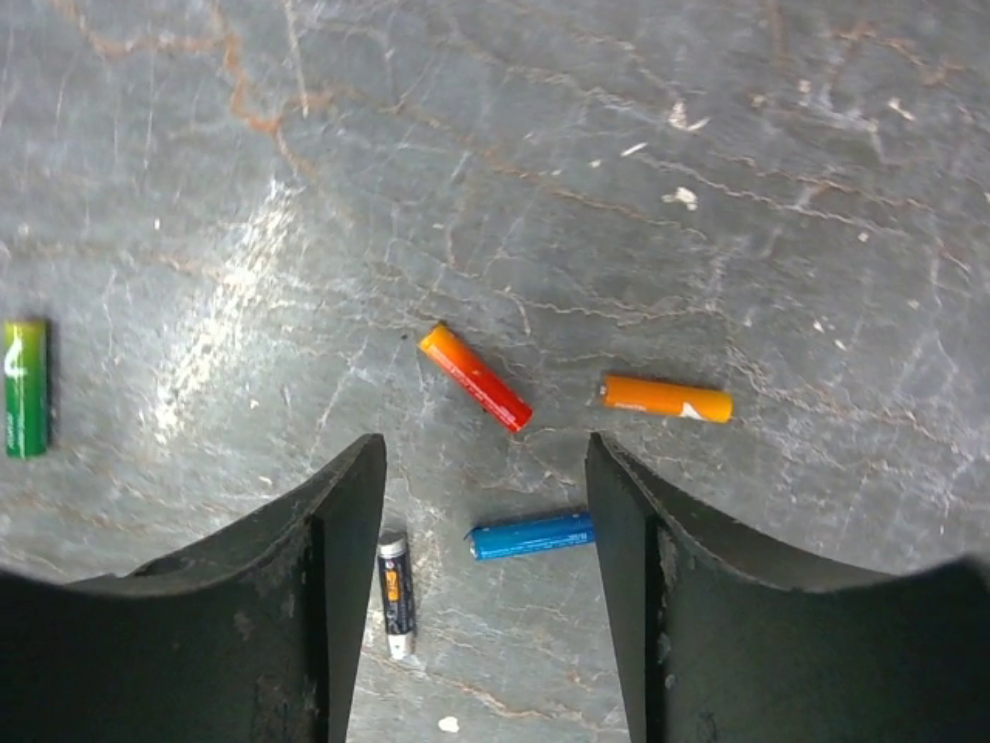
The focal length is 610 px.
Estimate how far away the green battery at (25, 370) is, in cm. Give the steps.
True size ≈ 4.2 cm
Endpoints: (24, 322), (27, 457)
Size in the image = √((27 − 24)² + (457 − 322)²) = 135 px
Depth = focal length × true size / size in the image = 610 × 4.2 / 135 = 19.0 cm
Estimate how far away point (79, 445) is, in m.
0.20
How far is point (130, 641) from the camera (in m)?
0.05
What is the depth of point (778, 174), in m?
0.20
